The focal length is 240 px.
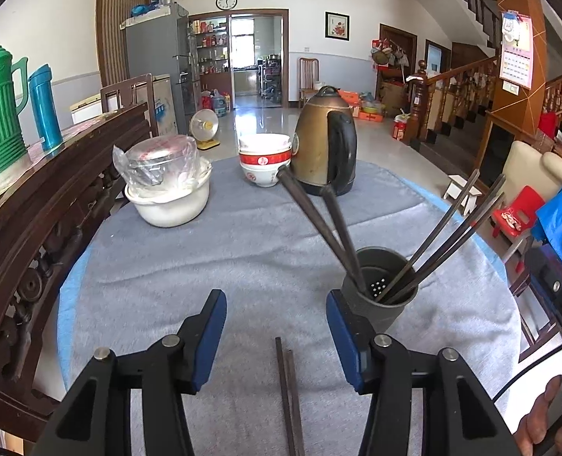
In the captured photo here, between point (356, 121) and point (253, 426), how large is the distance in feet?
13.887

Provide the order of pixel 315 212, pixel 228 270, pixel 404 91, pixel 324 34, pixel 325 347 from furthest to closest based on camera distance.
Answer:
pixel 404 91 → pixel 324 34 → pixel 228 270 → pixel 325 347 → pixel 315 212

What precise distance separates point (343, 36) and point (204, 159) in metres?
4.790

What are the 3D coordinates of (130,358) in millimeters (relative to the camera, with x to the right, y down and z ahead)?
(-53, 46, 63)

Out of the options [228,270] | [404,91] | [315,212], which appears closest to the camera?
[315,212]

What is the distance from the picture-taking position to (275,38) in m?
3.542

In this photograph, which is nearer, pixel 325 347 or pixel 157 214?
pixel 325 347

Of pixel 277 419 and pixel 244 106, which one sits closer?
pixel 277 419

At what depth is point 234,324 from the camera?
288 mm

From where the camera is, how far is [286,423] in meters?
0.189

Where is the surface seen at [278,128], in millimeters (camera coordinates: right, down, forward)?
(-23, -1359, 3074)

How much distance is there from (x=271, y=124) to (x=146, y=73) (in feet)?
6.192

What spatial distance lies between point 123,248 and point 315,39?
477.7cm

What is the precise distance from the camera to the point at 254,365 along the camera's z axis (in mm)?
244

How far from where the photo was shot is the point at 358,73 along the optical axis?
153.67 inches

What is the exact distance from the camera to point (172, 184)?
376 mm

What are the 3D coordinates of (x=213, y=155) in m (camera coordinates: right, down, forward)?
(-0.678, -0.737, 2.289)

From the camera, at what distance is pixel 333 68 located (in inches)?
150.03

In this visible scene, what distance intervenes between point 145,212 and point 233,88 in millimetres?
4329

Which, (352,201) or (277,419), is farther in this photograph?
(352,201)

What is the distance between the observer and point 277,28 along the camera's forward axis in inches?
133.05

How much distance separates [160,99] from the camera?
5.635 ft

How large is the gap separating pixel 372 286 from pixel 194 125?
2479 millimetres
